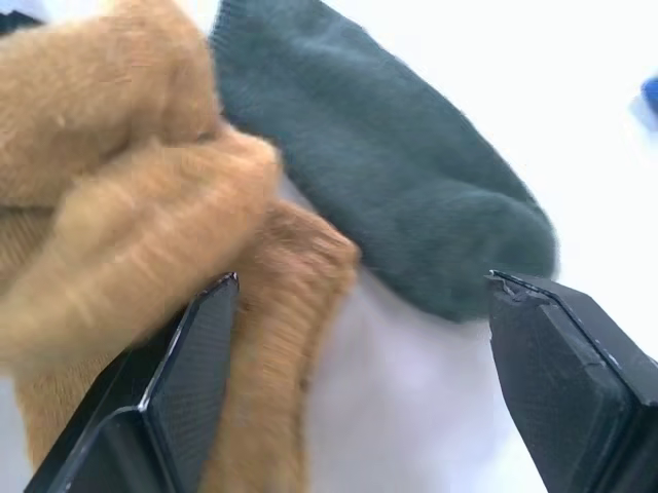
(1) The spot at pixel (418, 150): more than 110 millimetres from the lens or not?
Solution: Yep.
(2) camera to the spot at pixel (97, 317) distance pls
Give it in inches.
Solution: 2.4 inches.
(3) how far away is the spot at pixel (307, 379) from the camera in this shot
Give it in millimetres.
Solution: 110 millimetres.
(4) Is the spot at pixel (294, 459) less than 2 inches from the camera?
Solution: Nope.
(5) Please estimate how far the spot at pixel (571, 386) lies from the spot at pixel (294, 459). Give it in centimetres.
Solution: 6.5 centimetres.
